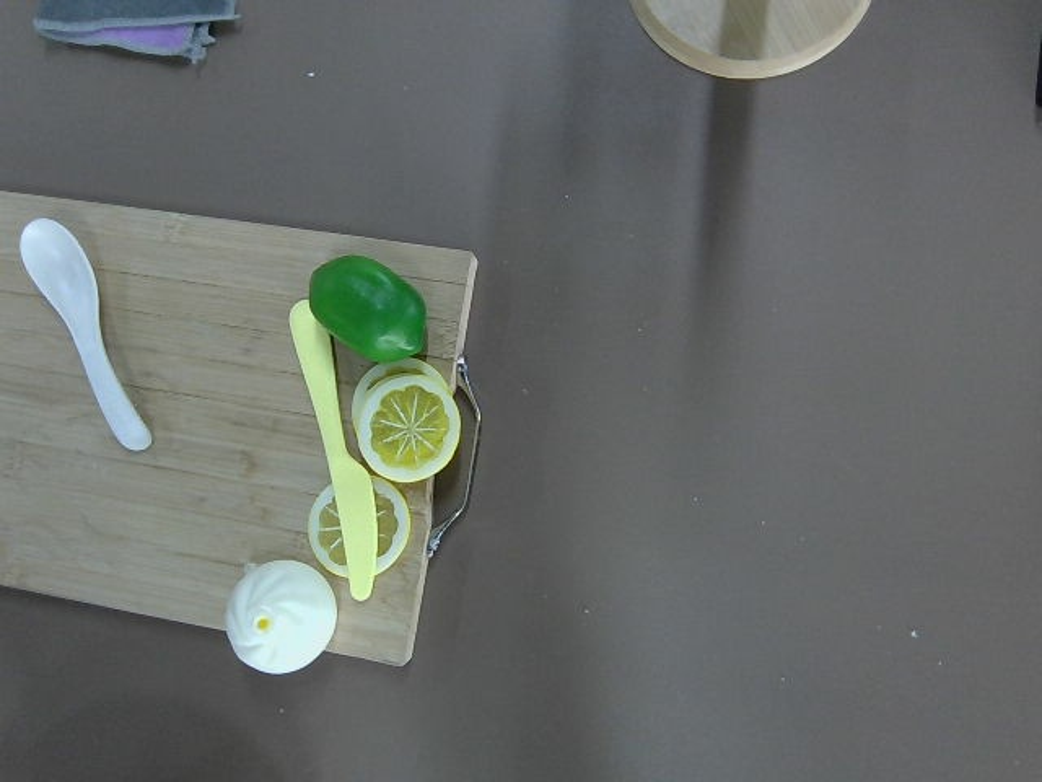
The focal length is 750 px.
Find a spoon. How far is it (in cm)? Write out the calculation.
Position in the image: (56, 261)
Edges: (33, 220), (150, 440)
Size in pixels = sqrt((150 - 33)^2 + (440 - 220)^2) = 249 px
Real size ≈ 14.8 cm
Depth = focal length * real size / size in pixels = 750 * 14.8 / 249 = 44.6 cm
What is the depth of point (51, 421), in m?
0.453
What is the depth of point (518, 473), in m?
0.436
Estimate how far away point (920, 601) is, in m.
0.407
